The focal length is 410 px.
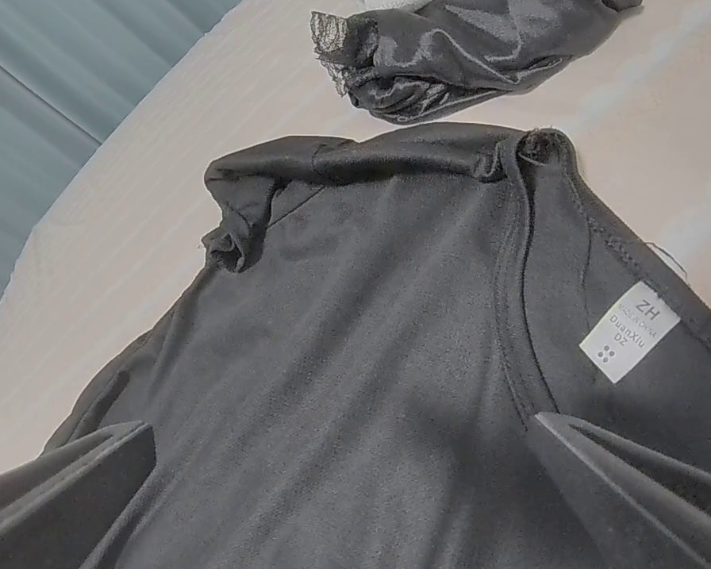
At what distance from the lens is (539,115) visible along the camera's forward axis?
188 mm

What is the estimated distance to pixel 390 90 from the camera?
0.233 metres

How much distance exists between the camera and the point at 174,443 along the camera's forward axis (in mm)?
232

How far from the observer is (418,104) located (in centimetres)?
23.8

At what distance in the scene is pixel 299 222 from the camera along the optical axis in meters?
0.255

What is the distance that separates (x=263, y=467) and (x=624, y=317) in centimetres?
16.4

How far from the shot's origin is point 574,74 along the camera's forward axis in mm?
184

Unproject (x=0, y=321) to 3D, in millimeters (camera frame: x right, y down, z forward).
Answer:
(-888, 126, 831)

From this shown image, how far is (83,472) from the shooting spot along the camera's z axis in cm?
6.5

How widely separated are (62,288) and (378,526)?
0.629m

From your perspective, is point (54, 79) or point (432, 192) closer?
point (432, 192)

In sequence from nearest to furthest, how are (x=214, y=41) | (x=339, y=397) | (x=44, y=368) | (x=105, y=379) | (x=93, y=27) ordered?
(x=339, y=397) → (x=105, y=379) → (x=44, y=368) → (x=214, y=41) → (x=93, y=27)

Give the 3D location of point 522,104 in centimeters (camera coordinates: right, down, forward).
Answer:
(9.0, -9.3, 19.7)

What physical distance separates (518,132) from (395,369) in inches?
4.55

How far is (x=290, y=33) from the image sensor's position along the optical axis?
483 millimetres

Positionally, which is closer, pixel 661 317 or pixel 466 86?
pixel 661 317

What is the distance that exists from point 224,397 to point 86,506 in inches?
6.44

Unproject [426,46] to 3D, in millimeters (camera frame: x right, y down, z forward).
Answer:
(43, -134, 210)

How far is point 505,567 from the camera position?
0.384ft

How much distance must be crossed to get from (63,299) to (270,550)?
54.6cm

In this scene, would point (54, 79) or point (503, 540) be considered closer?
point (503, 540)

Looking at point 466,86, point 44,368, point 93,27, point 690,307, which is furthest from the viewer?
point 93,27

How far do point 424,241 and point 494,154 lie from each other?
2.05 inches
